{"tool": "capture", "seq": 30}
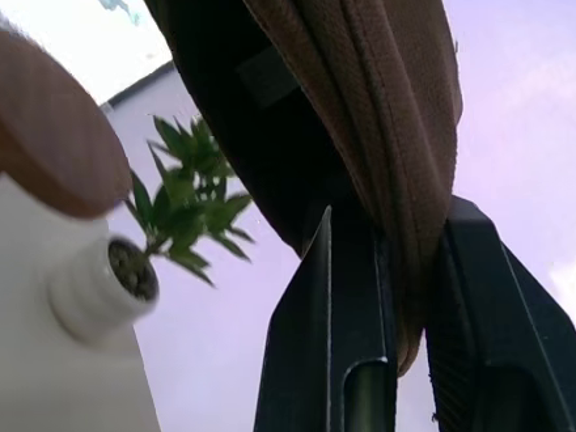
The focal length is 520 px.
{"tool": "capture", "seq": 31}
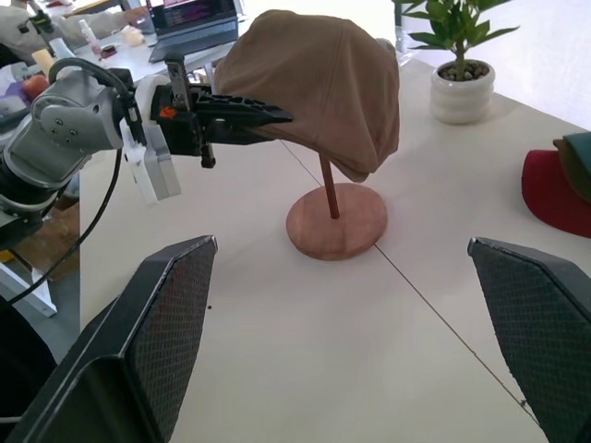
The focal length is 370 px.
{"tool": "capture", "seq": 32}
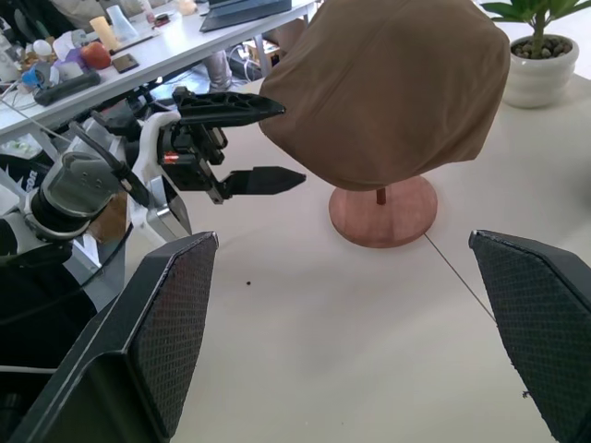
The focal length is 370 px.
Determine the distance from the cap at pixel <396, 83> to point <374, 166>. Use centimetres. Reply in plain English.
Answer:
Roughly 6.9 cm.
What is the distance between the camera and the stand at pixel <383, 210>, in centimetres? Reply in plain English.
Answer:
Somewhere near 47.6 cm.
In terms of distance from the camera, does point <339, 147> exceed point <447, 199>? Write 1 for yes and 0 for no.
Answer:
0
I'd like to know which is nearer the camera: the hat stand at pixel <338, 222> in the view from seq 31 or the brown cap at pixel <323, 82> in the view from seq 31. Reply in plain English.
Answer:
The brown cap is nearer.
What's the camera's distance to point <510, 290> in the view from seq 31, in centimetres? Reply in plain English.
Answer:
Maybe 8.4 cm.
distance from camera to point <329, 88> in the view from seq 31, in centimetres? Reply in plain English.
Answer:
32.4 cm from the camera.
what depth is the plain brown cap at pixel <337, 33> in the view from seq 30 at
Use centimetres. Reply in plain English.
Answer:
Close to 6.3 cm.
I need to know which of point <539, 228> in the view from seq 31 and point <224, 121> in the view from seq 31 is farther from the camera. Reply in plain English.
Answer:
Point <539, 228> in the view from seq 31 sits farther back.
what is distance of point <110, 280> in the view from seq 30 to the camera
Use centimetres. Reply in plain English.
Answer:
It's 55.1 cm away.
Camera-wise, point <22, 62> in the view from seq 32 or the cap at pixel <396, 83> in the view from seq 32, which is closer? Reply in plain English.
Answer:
The cap at pixel <396, 83> in the view from seq 32, by the look of it.
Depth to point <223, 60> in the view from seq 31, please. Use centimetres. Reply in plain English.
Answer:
Point <223, 60> in the view from seq 31 sits about 36.9 cm away.
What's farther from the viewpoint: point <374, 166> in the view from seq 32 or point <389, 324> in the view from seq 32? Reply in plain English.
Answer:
Point <389, 324> in the view from seq 32 sits farther back.
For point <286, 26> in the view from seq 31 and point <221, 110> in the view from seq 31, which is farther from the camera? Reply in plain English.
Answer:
Point <286, 26> in the view from seq 31, it's more distant.
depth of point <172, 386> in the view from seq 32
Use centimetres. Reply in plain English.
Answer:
Depth: 7.0 cm.
